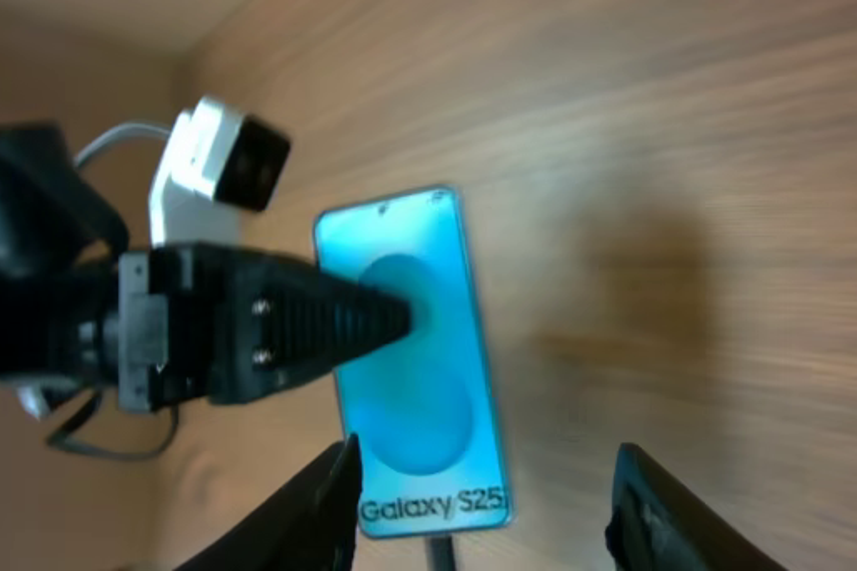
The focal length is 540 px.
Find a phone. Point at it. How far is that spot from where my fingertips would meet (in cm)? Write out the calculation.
Where the fingertips would meet: pixel (485, 467), depth ≈ 9.5 cm
Phone: pixel (389, 242), depth ≈ 23.3 cm
Ahead = object depth − fingertip depth = 23.3 − 9.5 = 13.8 cm
Right of the fingertips ≈ -4.2 cm
Down from the fingertips ≈ -4.6 cm
Distance = √(ahead² + right² + down²) = √(13.8² + (-4.2)² + (-4.6)²) = 15.1 cm
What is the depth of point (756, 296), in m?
0.251
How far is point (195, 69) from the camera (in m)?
0.809
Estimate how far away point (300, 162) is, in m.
0.566
